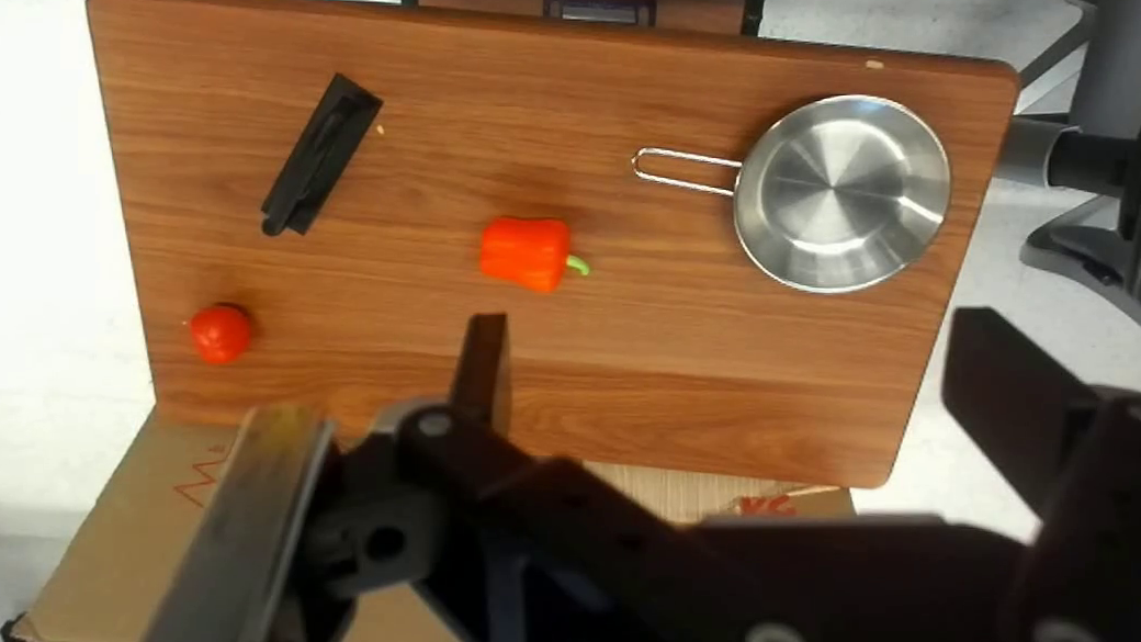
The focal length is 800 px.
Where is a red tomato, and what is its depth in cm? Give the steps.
Pixel: (218, 326)
Opposite edges: (213, 307), (231, 360)
Span in pixels = √((231 − 213)² + (360 − 307)²) = 56 px
Actual span ≈ 4.1 cm
Distance from the camera = focal length × actual span ÷ span in pixels = 800 × 4.1 ÷ 56 = 58.6 cm
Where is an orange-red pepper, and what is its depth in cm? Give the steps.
Pixel: (526, 257)
Opposite edges: (480, 253), (576, 257)
Span in pixels = √((576 − 480)² + (257 − 253)²) = 96 px
Actual span ≈ 6.3 cm
Distance from the camera = focal length × actual span ÷ span in pixels = 800 × 6.3 ÷ 96 = 52.5 cm
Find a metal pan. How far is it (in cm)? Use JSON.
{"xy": [843, 183], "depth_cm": 52.8}
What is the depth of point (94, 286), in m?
1.480
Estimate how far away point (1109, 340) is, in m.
1.457
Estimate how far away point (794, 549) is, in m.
0.092
